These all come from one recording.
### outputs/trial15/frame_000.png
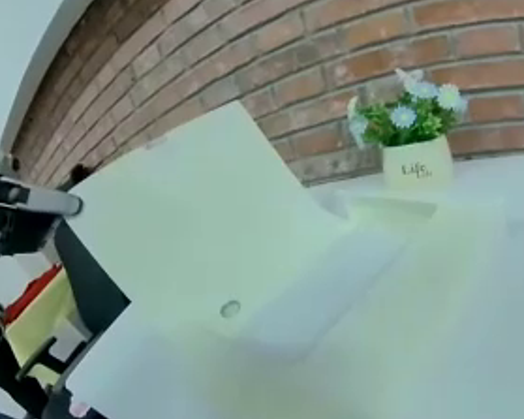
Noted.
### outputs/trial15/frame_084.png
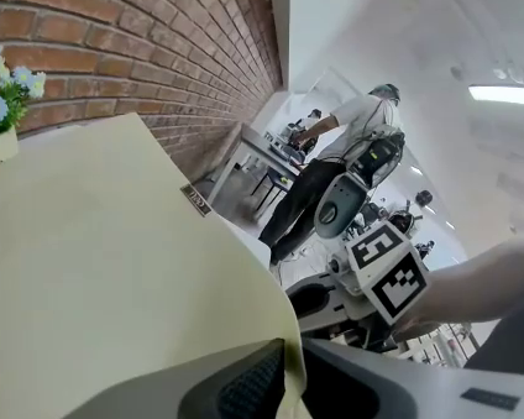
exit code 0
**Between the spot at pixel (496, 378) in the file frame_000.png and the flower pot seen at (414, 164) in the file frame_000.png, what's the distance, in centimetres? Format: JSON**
{"value_cm": 37}

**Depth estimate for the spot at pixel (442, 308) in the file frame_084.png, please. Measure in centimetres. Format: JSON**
{"value_cm": 14}

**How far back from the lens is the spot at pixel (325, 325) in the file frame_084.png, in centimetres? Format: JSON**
{"value_cm": 16}

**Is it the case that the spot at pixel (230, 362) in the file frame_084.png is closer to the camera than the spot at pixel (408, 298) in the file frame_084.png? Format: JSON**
{"value": true}

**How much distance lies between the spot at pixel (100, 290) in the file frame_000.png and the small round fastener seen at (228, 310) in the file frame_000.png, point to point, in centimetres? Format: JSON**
{"value_cm": 95}

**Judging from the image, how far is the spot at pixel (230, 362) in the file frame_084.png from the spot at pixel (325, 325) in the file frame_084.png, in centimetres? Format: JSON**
{"value_cm": 13}

